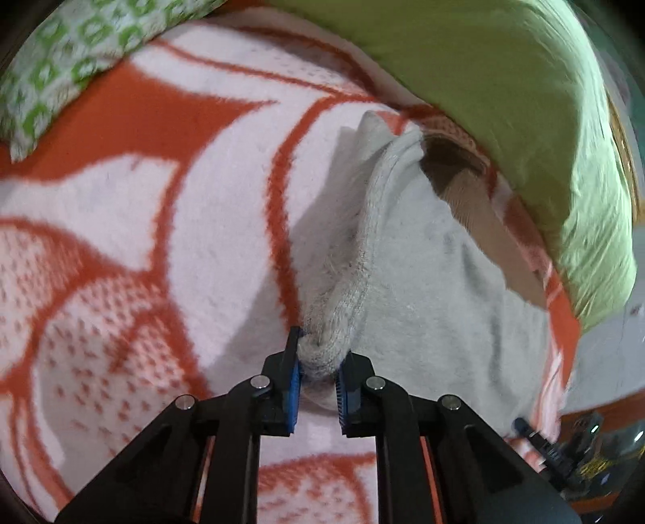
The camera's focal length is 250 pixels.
closest between the point at [363, 260] and the point at [441, 192] - the point at [363, 260]
straight-line distance the point at [363, 260] to the point at [436, 110] - 27 cm
the point at [204, 98] depth - 17 cm
